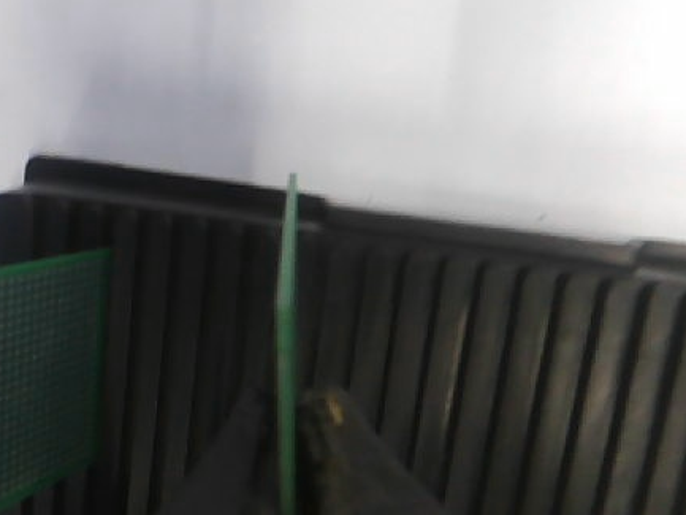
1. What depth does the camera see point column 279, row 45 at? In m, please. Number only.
0.225
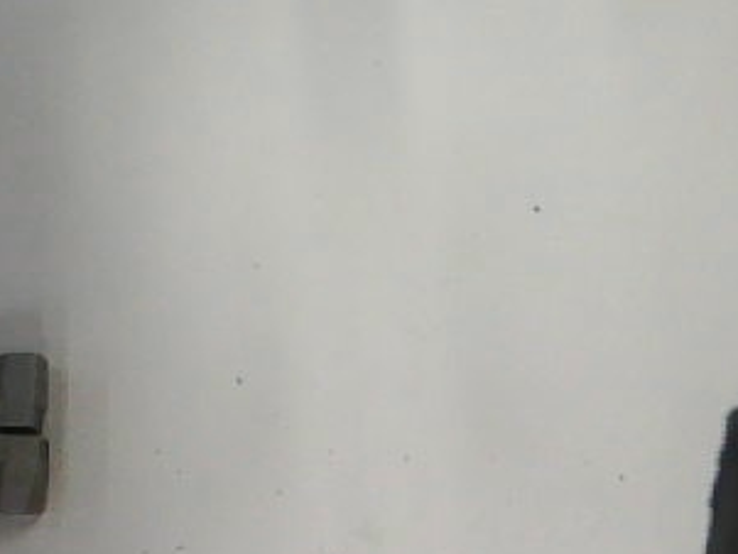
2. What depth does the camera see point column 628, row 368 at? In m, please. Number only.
0.318
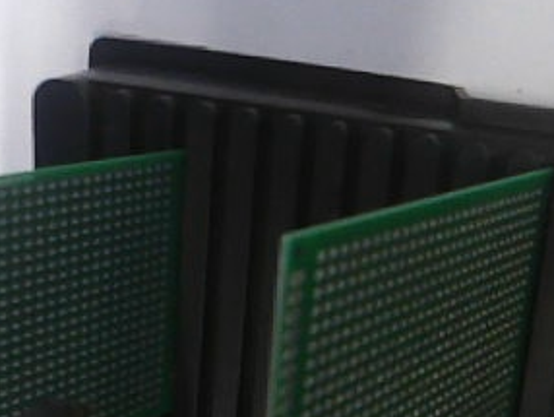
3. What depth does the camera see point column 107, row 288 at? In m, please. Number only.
0.191
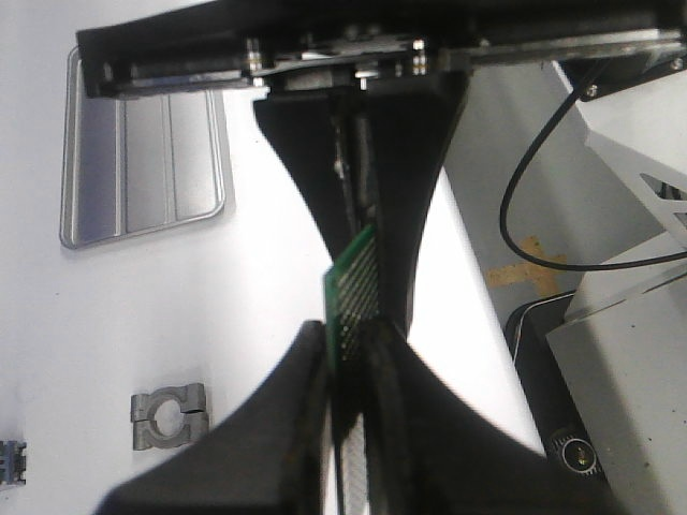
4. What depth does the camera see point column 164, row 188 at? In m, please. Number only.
0.458
